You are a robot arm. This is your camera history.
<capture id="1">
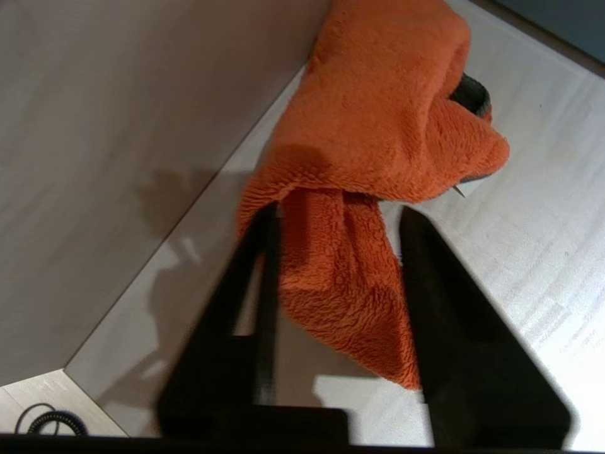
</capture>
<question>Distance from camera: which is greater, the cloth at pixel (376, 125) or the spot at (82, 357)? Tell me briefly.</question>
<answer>I'd go with the spot at (82, 357).</answer>
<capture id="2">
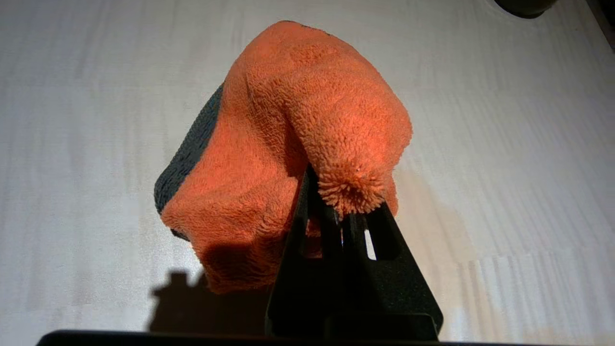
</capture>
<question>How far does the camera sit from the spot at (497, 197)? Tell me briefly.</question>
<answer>Maybe 22.0 cm.</answer>
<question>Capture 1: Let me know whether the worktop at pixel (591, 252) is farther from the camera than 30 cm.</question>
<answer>no</answer>
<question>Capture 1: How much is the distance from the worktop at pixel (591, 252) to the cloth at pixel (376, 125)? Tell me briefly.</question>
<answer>About 14.5 cm apart.</answer>
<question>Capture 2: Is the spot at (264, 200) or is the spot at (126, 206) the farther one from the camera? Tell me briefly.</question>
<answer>It would be the spot at (126, 206).</answer>
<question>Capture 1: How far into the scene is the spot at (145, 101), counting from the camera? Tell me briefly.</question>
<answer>Maybe 15.2 cm.</answer>
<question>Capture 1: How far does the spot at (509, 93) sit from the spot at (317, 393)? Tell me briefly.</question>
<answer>My estimate is 19.6 cm.</answer>
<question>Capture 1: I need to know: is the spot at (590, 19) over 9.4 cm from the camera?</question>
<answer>yes</answer>
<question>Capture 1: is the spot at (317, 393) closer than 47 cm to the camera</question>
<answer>yes</answer>
